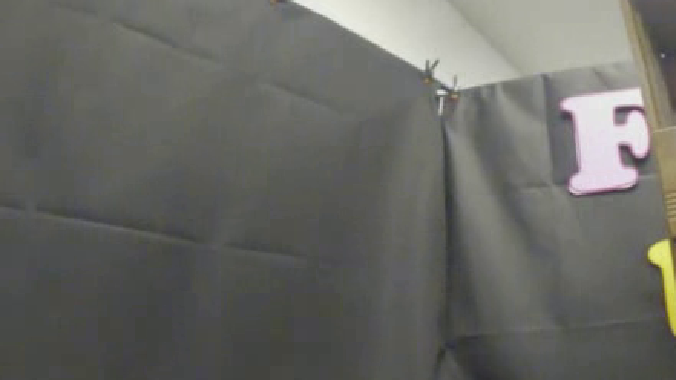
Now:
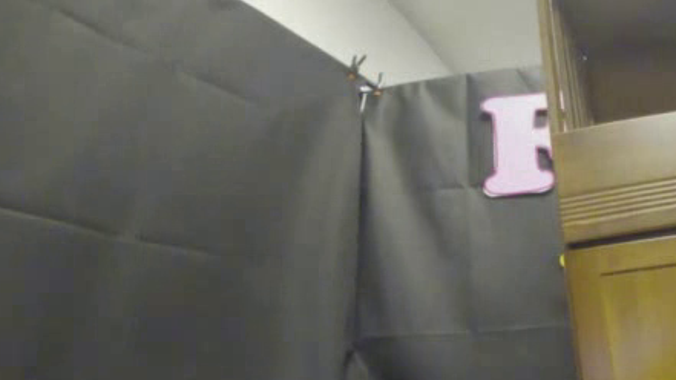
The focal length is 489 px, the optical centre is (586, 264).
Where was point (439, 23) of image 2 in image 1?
[507, 26]
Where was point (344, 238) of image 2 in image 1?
[432, 239]
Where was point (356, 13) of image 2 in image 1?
[424, 18]
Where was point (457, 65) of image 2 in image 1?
[530, 66]
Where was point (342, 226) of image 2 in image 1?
[430, 227]
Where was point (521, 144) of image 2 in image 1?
[604, 142]
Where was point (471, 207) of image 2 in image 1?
[557, 205]
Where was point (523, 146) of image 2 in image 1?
[605, 143]
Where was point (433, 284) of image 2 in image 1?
[524, 282]
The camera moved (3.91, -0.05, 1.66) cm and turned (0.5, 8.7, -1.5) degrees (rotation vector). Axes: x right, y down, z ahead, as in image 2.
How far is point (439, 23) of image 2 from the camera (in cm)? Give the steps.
In image 1: (507, 26)
Lens distortion: too large to triangulate
Depth by eye: about 244.7 cm
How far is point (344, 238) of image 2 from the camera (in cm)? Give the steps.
In image 1: (432, 239)
Lens distortion: too large to triangulate
Depth by eye: about 118.7 cm
